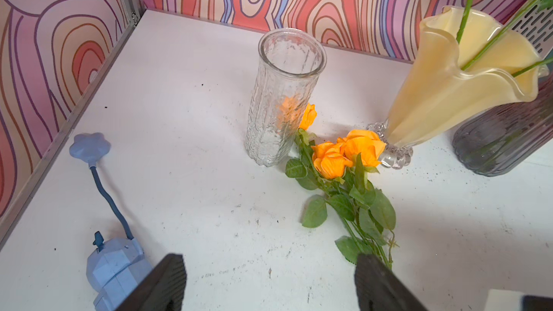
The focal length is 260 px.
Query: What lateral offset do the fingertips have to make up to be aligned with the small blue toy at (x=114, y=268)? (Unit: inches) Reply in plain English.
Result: Should be 6 inches to the left.
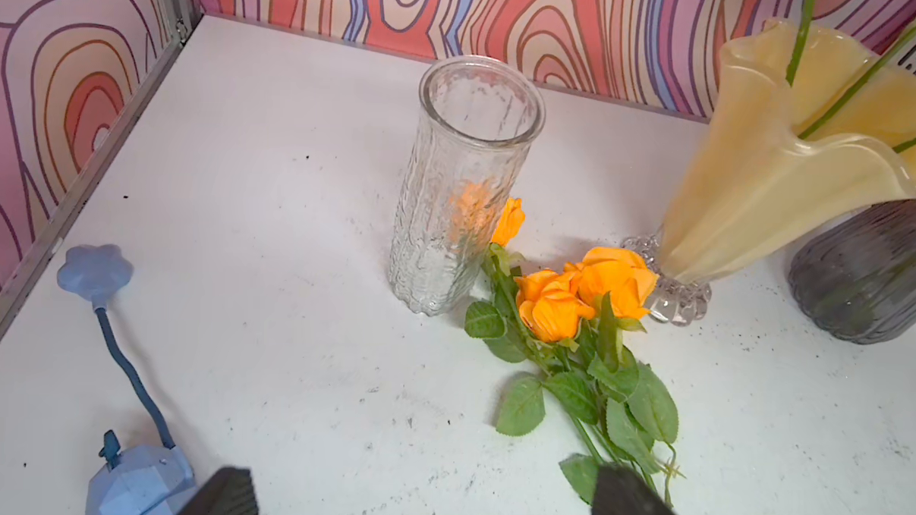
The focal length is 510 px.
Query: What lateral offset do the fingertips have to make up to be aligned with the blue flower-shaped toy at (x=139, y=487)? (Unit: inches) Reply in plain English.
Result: Should be 6 inches to the left.
